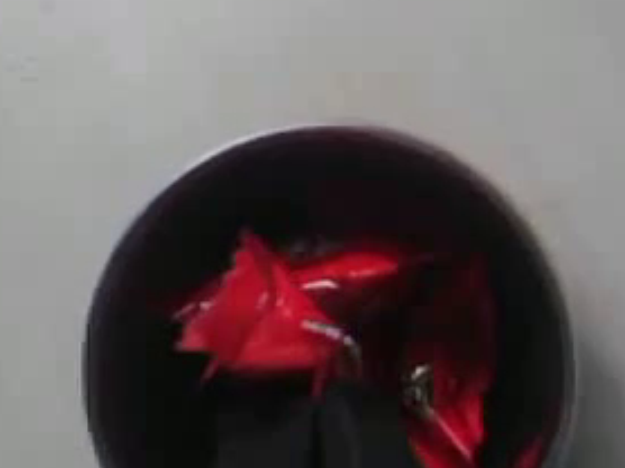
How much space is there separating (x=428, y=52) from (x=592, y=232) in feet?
0.162

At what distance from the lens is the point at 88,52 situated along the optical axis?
0.237m

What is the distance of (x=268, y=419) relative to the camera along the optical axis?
10.7 cm

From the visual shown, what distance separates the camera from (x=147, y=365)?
16.5 centimetres

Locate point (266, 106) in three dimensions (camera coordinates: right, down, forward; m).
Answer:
(-0.010, -0.027, 0.231)

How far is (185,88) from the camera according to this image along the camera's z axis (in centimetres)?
23.4

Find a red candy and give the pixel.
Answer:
(259, 304)

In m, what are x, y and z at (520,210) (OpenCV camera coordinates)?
(0.042, -0.005, 0.224)

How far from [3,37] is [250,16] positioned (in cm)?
5.5

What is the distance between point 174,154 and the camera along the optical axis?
23.3cm

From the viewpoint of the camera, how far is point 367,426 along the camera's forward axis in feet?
0.345

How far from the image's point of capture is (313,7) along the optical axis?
0.758ft

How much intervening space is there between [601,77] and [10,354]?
0.135 meters

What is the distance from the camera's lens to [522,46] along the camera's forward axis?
0.225 m

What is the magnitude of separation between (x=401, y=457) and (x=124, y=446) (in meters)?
0.068
